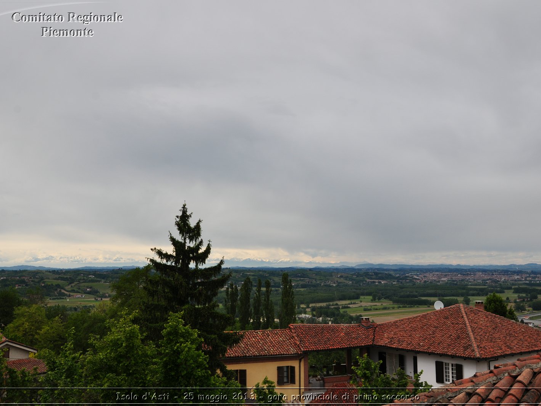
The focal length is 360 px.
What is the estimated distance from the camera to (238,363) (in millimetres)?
23517

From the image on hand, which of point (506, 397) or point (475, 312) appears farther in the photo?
point (475, 312)

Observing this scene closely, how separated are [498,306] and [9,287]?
3142 inches

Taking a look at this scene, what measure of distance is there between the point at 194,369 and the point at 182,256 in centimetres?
948

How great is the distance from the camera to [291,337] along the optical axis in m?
26.3

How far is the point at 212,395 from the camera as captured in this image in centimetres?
1031

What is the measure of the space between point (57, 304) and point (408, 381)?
78.2 metres

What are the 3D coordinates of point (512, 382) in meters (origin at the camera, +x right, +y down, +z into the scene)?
(3.51, 2.61, 5.18)

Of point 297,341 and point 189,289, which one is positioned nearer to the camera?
point 189,289

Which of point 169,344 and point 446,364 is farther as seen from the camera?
point 446,364

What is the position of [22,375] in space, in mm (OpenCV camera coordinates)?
(-7595, 5304, 10858)

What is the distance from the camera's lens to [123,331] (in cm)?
1093

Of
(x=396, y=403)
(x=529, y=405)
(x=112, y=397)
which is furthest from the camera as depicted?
(x=112, y=397)

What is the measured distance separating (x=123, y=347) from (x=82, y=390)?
5.93 feet

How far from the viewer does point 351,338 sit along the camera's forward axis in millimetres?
27195

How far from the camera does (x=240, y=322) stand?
6390cm

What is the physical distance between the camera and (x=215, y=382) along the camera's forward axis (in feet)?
35.7

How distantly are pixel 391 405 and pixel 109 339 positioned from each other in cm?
847

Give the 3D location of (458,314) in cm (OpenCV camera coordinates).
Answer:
(1375, 821, 2617)

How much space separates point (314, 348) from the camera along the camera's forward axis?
25.0 m

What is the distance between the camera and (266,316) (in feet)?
211

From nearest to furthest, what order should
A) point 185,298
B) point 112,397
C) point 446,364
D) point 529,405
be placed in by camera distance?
point 529,405 → point 112,397 → point 185,298 → point 446,364

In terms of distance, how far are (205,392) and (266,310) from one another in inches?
2197
